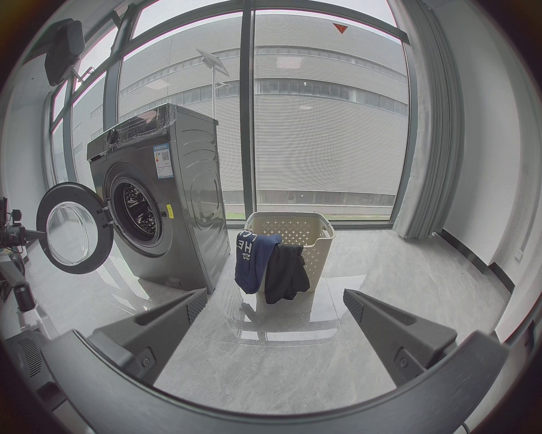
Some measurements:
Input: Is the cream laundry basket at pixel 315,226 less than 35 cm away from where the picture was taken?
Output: no
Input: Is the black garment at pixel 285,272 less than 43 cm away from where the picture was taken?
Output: no
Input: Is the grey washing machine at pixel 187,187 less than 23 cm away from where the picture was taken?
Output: no
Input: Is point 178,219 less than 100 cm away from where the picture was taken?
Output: yes
